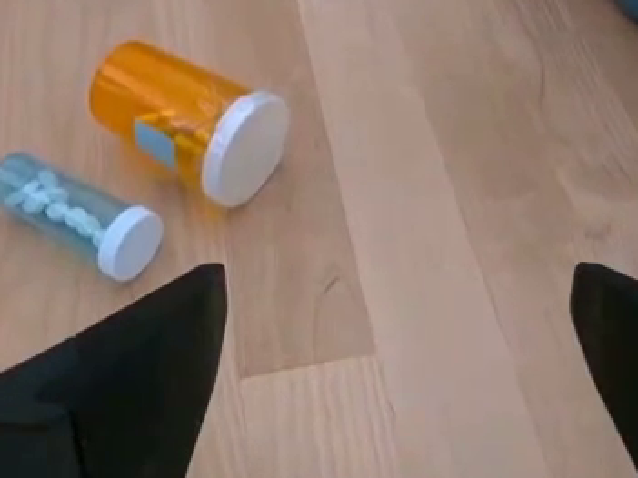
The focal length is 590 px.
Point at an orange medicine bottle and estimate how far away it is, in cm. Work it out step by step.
Location: (206, 124)
Edge pixels: (106, 60), (275, 167)
Size in the image = √((275 − 106)² + (167 − 60)²) = 200 px
Real size ≈ 7.5 cm
Distance = focal length × real size ÷ size in the image = 590 × 7.5 ÷ 200 = 22.1 cm
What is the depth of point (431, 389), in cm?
20.0
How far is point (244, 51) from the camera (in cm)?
27.9
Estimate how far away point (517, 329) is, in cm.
21.4
